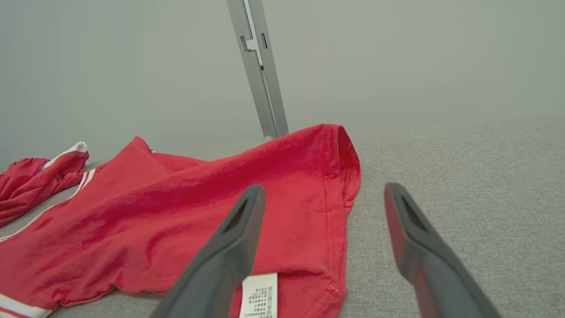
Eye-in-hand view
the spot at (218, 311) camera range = 0.069 m
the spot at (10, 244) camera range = 0.307 m
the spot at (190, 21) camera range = 0.746 m
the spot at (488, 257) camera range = 0.208 m
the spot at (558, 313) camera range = 0.163 m
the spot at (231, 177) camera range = 0.310 m
